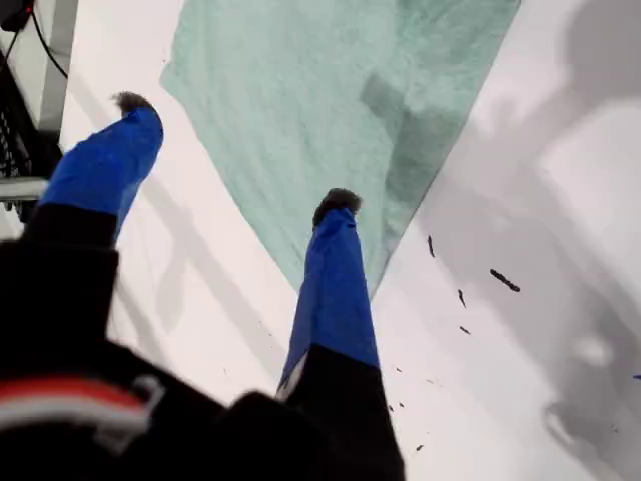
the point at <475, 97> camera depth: 0.217 metres
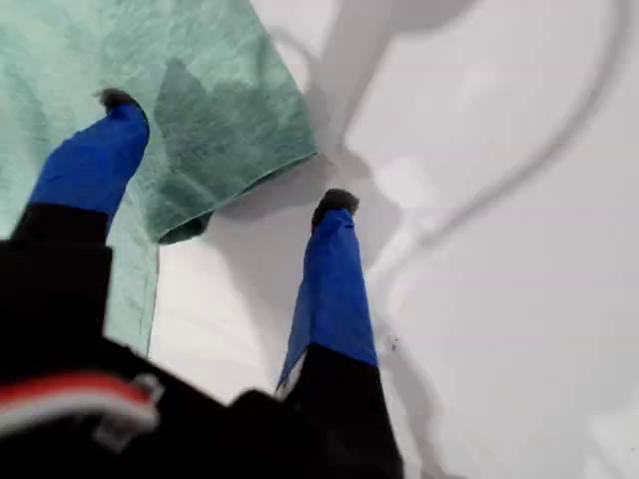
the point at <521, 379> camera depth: 0.195 metres
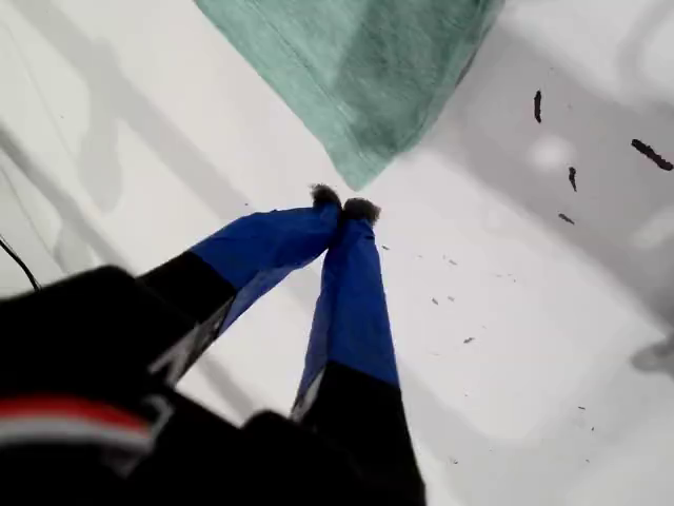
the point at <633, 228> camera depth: 0.178 metres
